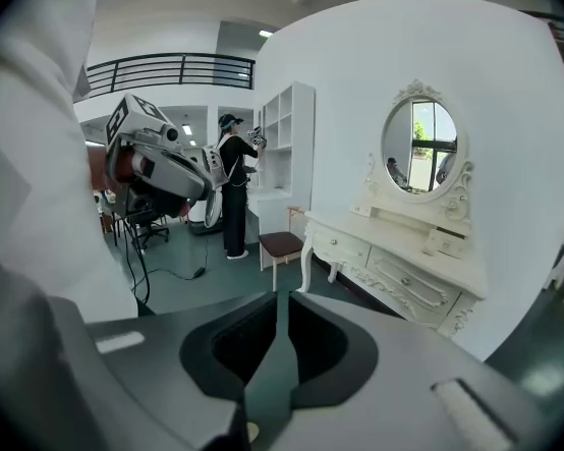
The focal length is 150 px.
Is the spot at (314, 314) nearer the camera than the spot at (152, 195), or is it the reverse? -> the spot at (314, 314)
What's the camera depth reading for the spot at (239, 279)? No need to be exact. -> approx. 142 cm
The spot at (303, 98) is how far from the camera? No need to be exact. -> approx. 118 cm
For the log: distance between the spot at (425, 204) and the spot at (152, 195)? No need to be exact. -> approx. 109 cm
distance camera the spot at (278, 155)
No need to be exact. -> approx. 188 cm
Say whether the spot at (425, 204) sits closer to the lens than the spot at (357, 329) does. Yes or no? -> no
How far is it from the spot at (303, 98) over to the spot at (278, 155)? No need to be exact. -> approx. 79 cm
